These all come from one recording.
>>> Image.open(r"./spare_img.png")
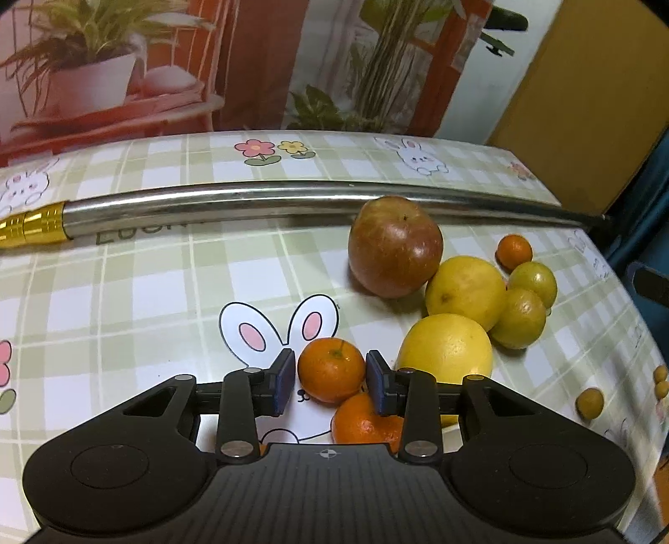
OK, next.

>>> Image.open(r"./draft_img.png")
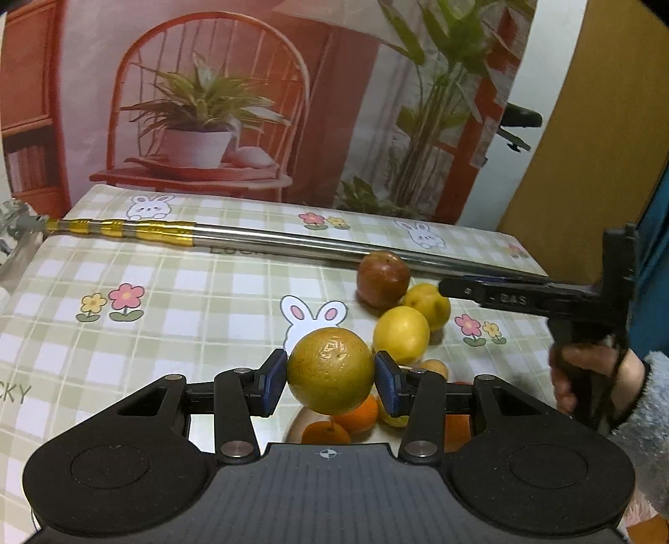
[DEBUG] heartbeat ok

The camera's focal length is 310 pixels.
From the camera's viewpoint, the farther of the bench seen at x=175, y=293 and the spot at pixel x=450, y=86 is the spot at pixel x=450, y=86.
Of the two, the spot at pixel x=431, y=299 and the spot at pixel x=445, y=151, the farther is the spot at pixel x=445, y=151.
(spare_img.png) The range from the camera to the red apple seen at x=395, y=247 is 6.9 inches.
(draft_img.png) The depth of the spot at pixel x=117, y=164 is 20.5 inches.
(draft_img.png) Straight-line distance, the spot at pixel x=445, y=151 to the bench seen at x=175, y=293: 27.0 inches.
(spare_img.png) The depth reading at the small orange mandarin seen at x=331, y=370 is 5.6 inches.
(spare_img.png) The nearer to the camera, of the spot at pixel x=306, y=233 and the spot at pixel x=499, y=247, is the spot at pixel x=306, y=233.
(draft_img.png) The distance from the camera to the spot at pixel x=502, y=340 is 14.6 inches.
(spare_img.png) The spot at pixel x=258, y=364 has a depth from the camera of 6.5 inches.
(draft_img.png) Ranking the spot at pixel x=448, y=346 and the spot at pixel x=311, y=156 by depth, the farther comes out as the spot at pixel x=311, y=156.
